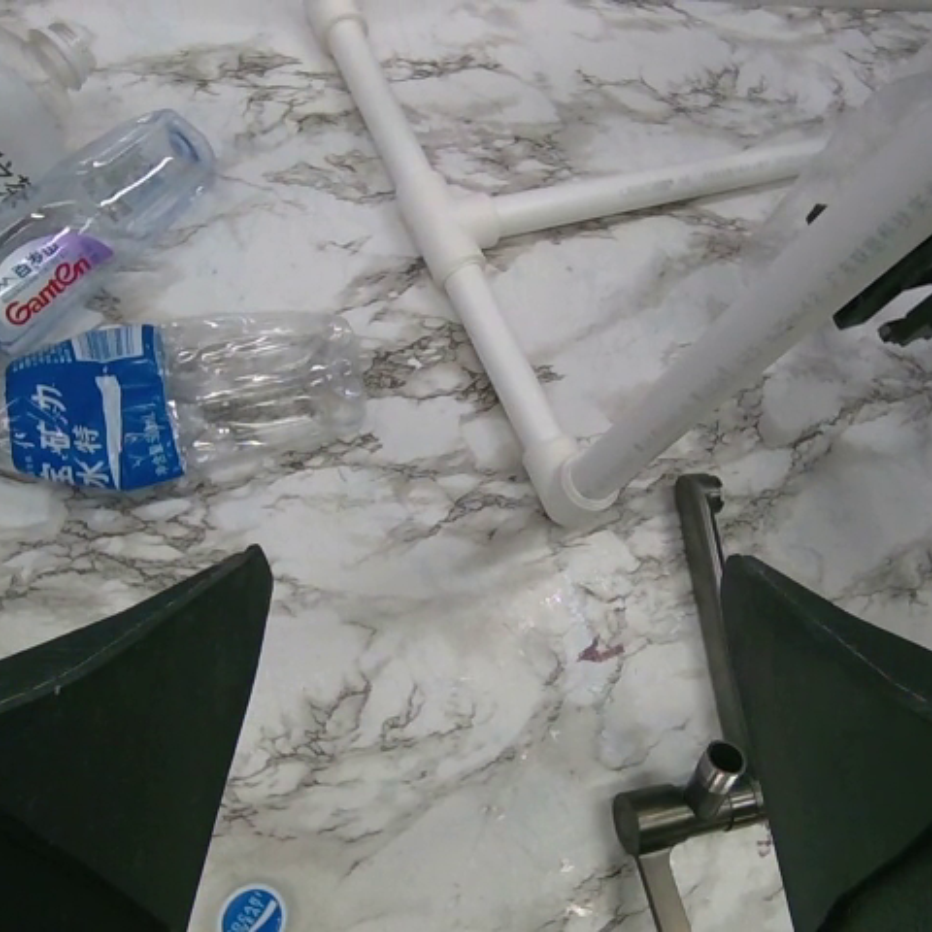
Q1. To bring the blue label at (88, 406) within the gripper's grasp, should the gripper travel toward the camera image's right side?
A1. no

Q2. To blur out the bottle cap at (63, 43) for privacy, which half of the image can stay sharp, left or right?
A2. right

